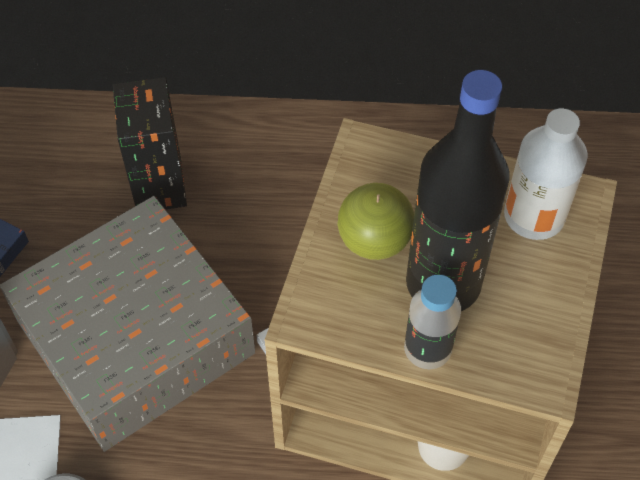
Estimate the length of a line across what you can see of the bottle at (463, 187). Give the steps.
True size ≈ 7.4 cm
Edges: (419, 177), (504, 198)
Apparent size = √((504 - 419)² + (198 - 177)²) = 88 px
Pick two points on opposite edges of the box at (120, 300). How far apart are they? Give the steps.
True size ≈ 23.6 cm
Edges: (80, 238), (185, 398)
Apparent size = √((185 - 80)² + (398 - 238)²) = 191 px
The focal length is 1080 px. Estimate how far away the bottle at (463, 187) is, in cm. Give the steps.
Distance = focal length · true size / apparent size = 1080 · 7.4 / 88 = 90.8 cm
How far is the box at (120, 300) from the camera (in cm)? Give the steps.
Distance = focal length · true size / apparent size = 1080 · 23.6 / 191 = 133.4 cm
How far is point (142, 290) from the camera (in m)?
1.290
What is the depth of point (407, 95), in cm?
262.2
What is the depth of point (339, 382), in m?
1.171
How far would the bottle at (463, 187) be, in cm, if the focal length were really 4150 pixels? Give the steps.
Distance = focal length · true size / apparent size = 4150 · 7.4 / 88 = 349.0 cm
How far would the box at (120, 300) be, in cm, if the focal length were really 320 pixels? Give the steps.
Distance = focal length · true size / apparent size = 320 · 23.6 / 191 = 39.5 cm
